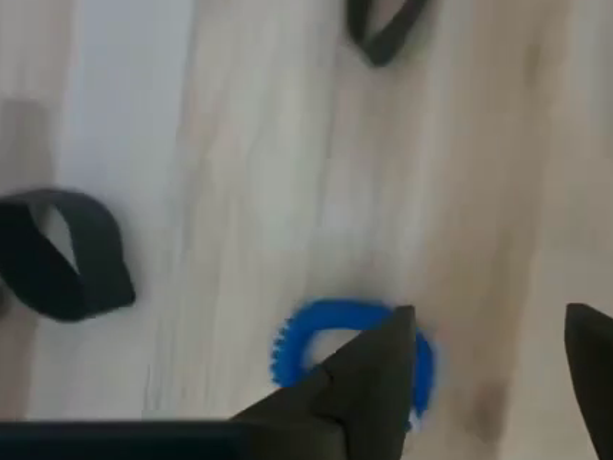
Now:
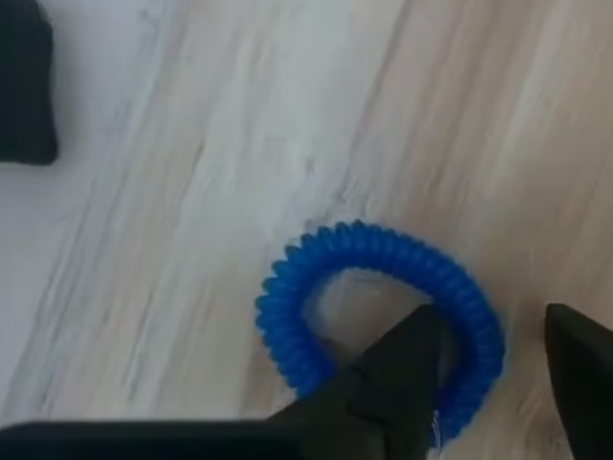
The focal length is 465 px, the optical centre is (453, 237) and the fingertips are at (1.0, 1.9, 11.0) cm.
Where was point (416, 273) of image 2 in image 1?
[367, 323]
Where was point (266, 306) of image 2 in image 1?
[277, 367]
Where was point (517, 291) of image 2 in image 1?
[439, 326]
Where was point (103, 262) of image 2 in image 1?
[176, 357]
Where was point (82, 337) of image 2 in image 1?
[172, 409]
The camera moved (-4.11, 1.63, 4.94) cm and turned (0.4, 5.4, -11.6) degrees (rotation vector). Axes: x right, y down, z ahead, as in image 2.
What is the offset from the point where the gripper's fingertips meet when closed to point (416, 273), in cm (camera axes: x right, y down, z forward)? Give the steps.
Match in image 1: (367, 323)
Lens distortion: small
With the camera's turn undone = (367, 323) rotated by (-0.4, -5.4, 11.6) degrees = (304, 304)
Parallax in x = 304 - 416 = -112 px
Pixels from centre = 304 - 453 = -149 px
Depth = (focal length * move right - pixels from centre * move ahead) / parallax = (465 * (-4.11) - (-149) * 4.94) / (-112) = (-1911.15 - (-736.06)) / (-112) = -1175.09 / (-112) = 10.5 cm
Right of the camera = (x - centre x) * depth / focal length = (416 - 453) * 10.5 / 465 = -0.8 cm
Down from the camera = (y - centre y) * depth / focal length = (273 - 237) * 10.5 / 465 = 0.8 cm
From the fingertips = (right, down, depth) - fingertips = (-0.8, 0.8, 10.5) - (1.0, 1.9, 11.0) = (-1.8, -1.1, -0.5) cm
Would closing now pinch that exact spot? maybe
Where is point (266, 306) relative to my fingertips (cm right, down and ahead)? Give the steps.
Match in image 1: (277, 367)
Lens distortion: small
With the camera's turn undone = (277, 367) rotated by (-0.4, -5.4, 11.6) degrees = (200, 332)
Parallax in x = 200 - 266 = -66 px
Pixels from centre = 200 - 453 = -253 px
Depth = (focal length * move right - pixels from centre * move ahead) / parallax = (465 * (-4.11) - (-253) * 4.94) / (-66) = (-1911.15 - (-1249.82)) / (-66) = -661.33 / (-66) = 10.0 cm
Right of the camera = (x - centre x) * depth / focal length = (266 - 453) * 10.0 / 465 = -4.0 cm
Down from the camera = (y - centre y) * depth / focal length = (306 - 237) * 10.0 / 465 = 1.5 cm
From the fingertips = (right, down, depth) - fingertips = (-4.0, 1.5, 10.0) - (1.0, 1.9, 11.0) = (-5.0, -0.4, -1.0) cm
Would closing now pinch that exact spot? no
